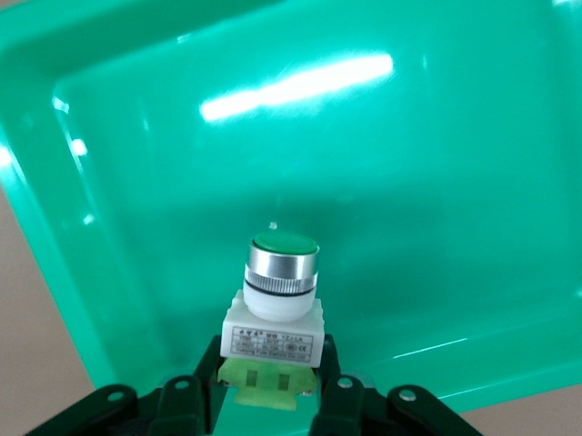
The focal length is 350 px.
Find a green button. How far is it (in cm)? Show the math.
Location: (282, 242)
Endpoints: (254, 238), (317, 247)
Apparent size = √((317 − 254)² + (247 − 238)²) = 64 px
Actual size ≈ 2.4 cm
Depth = focal length × actual size ÷ apparent size = 350 × 2.4 ÷ 64 = 13.1 cm
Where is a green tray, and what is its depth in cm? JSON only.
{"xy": [405, 133], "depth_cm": 19.4}
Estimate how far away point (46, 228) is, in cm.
17.8
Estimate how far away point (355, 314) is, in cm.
21.6
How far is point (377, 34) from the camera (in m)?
0.184
